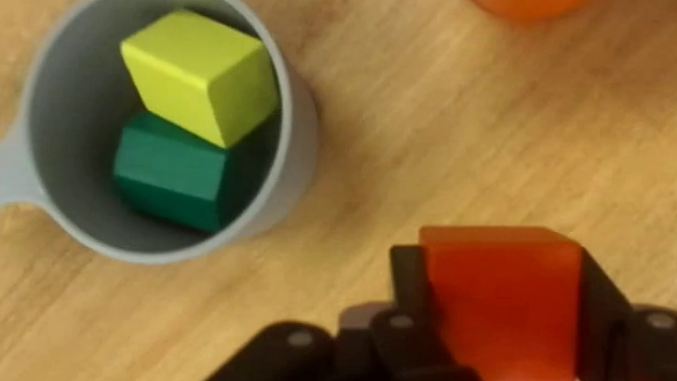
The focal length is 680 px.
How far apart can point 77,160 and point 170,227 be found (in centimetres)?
3.8

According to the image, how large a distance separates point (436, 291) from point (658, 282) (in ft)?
0.375

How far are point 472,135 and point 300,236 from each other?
0.073 meters

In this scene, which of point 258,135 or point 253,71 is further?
point 258,135

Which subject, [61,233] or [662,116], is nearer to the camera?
[662,116]

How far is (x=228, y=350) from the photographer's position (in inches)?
10.17

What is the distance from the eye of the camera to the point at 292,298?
9.97 inches

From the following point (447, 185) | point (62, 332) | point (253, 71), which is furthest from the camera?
point (62, 332)

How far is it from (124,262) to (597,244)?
0.177 metres

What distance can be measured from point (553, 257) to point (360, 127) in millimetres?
118

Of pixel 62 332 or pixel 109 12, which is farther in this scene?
pixel 62 332

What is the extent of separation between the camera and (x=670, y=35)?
22.7 cm

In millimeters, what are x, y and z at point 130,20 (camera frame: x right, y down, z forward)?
(-66, -54, 224)

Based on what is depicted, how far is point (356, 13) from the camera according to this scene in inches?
9.94

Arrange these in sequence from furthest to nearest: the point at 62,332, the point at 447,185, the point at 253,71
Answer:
1. the point at 62,332
2. the point at 447,185
3. the point at 253,71

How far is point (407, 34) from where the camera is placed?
248 millimetres

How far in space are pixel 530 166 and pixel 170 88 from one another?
12.2cm

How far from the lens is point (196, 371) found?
26.1 centimetres

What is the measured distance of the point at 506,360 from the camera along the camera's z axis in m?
0.147

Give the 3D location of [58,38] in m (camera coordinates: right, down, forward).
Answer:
(-0.085, -0.046, 0.213)

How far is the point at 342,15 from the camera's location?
254 mm

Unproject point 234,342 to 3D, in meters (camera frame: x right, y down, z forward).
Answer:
(-0.039, 0.057, 0.258)

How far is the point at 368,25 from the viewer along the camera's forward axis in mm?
251
